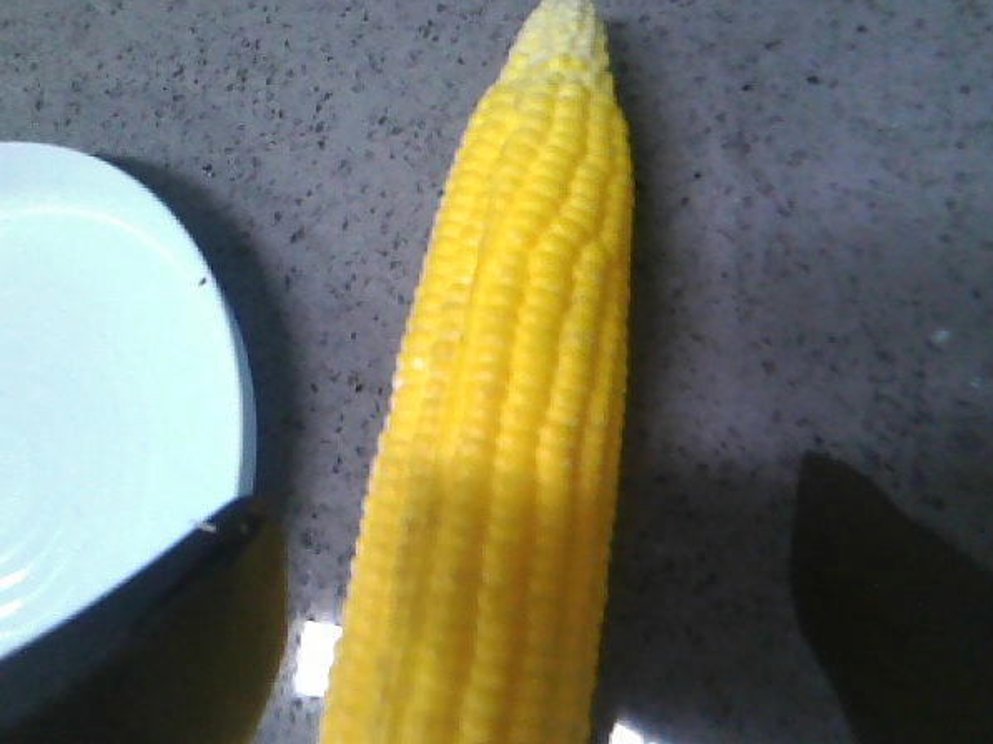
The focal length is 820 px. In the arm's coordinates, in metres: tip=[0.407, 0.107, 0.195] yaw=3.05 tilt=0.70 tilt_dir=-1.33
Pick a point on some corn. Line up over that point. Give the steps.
Corn: pixel (478, 593)
Spot straight below the gripper: (610, 557)
Gap right in the picture ~ -0.021 m
Gap up in the picture ~ -0.006 m
Picture right, in the arm's axes = (cos(yaw), sin(yaw)) = (cos(3.05), sin(3.05)) = (-0.996, 0.091)
Picture up, in the arm's axes = (-sin(yaw), cos(yaw)) = (-0.091, -0.996)
Move = gap right * picture right + gap up * picture up = -0.021 * (-0.996, 0.091) + (-0.006) * (-0.091, -0.996) = (0.021, 0.004) m
Target = tip + move = (0.407, 0.107) + (0.021, 0.004) = (0.428, 0.111) m
Distance to move = sqrt(0.021**2 + 0.004**2) = 0.021 m
Lined up already (within 0.02 m)? 0.021 >= 0.02, so no
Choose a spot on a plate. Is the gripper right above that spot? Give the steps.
Plate: pixel (127, 410)
Spot straight below the gripper: (610, 557)
Gap right in the picture ~ -0.134 m
Gap up in the picture ~ 0.042 m
Picture right, in the arm's axes = (cos(yaw), sin(yaw)) = (cos(3.05), sin(3.05)) = (-0.996, 0.091)
Picture up, in the arm's axes = (-sin(yaw), cos(yaw)) = (-0.091, -0.996)
Move = gap right * picture right + gap up * picture up = -0.134 * (-0.996, 0.091) + 0.042 * (-0.091, -0.996) = (0.130, -0.054) m
Target = tip + move = (0.407, 0.107) + (0.130, -0.054) = (0.537, 0.053) m
Distance to move = sqrt(0.130**2 + (-0.054)**2) = 0.141 m
Lined up (within 0.02 m)? 0.141 >= 0.02, so no
